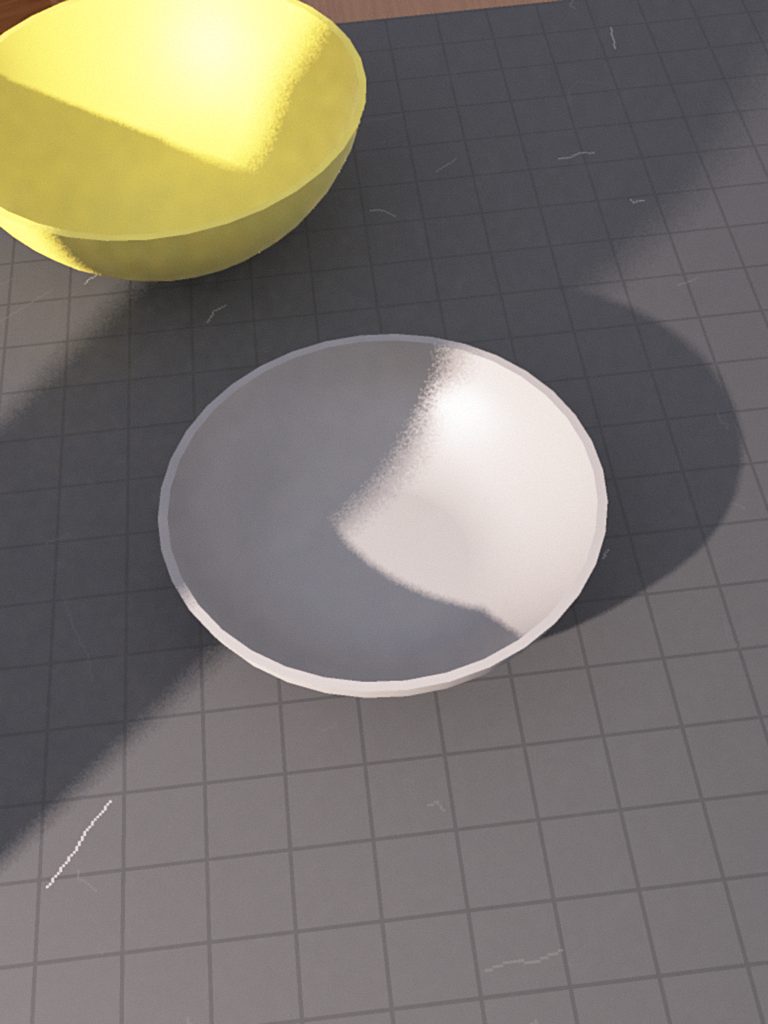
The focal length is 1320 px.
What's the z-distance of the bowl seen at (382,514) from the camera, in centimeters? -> 45.3 cm
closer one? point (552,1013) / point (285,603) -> point (552,1013)
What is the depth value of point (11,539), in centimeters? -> 45.9 cm
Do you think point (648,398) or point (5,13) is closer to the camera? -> point (648,398)
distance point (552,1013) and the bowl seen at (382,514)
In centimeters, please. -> 17.2 cm
